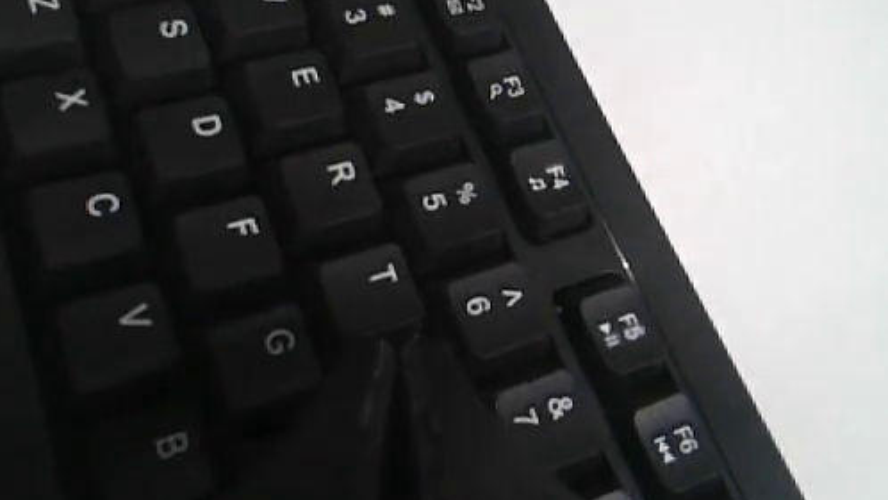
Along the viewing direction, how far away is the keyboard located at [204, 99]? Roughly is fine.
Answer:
~6 inches
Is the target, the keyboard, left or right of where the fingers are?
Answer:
Left
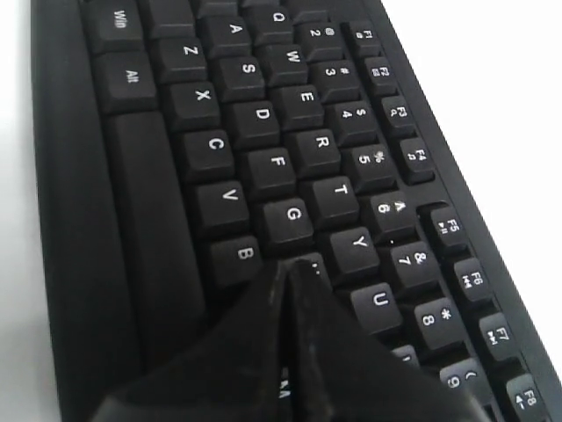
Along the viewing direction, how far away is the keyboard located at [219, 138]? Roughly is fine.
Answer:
~6 inches
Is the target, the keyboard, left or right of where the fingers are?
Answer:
Left
